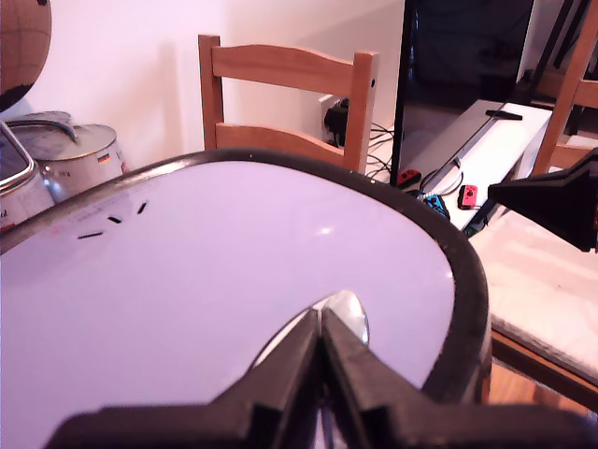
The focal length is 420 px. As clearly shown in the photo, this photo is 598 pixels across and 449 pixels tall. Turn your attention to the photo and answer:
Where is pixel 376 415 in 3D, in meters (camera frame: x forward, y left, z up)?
(0.063, -0.011, -0.029)

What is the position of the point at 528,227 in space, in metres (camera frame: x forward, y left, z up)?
(0.866, -0.460, -0.011)

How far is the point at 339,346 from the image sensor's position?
10.3cm

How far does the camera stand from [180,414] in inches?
2.23

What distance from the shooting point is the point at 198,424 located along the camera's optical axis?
0.180ft

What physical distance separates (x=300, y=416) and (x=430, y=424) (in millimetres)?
44

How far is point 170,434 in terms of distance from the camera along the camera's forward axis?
0.176 feet

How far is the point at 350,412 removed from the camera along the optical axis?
0.083 m

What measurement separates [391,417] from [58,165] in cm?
47.8

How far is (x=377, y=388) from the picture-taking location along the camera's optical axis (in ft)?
0.274

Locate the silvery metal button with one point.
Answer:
(347, 314)

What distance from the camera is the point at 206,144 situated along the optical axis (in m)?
0.725

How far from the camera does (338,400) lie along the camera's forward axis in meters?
0.097
